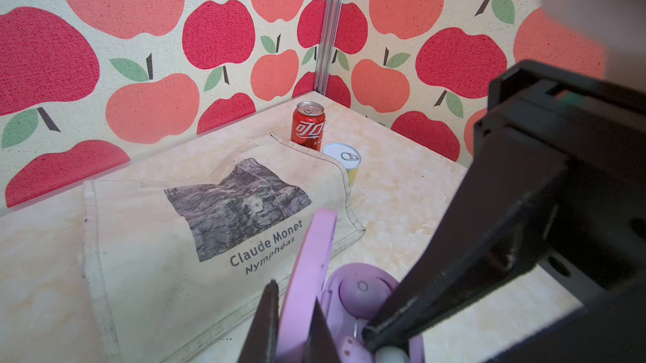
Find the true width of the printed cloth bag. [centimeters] 34.6 cm.
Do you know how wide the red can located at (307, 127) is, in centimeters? 6.1 cm.
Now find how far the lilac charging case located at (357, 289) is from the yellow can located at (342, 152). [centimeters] 39.8 cm.
